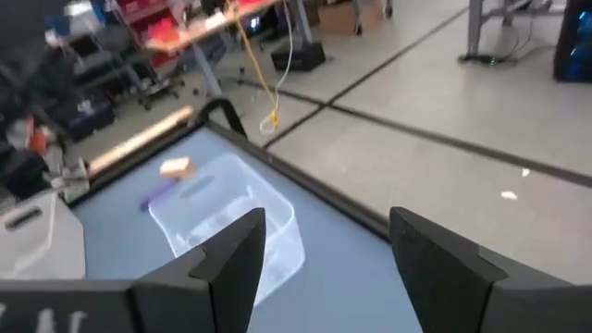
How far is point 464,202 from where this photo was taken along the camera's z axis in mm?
1314

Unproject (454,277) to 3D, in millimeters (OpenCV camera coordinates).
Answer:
(36, 25, 68)

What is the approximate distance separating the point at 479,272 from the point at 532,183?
1.567 metres

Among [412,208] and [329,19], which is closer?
[412,208]

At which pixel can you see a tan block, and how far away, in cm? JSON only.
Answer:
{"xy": [176, 166], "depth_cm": 56.6}

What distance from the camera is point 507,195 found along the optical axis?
1275 millimetres

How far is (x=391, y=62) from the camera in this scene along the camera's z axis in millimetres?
2585

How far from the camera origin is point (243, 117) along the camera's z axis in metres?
2.611

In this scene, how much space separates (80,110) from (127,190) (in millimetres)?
3531

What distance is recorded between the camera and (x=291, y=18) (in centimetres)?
307.1

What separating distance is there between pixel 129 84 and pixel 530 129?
396.1 centimetres

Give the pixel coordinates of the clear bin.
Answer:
(215, 205)

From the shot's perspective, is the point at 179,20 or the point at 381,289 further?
the point at 179,20

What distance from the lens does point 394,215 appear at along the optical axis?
0.101m

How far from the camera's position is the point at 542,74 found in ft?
6.036

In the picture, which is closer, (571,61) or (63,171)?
(63,171)

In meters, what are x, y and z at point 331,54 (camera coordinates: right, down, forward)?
(0.361, -1.190, 3.130)

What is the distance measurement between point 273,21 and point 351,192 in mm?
3188

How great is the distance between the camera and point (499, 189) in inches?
51.60

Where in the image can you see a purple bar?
(159,195)
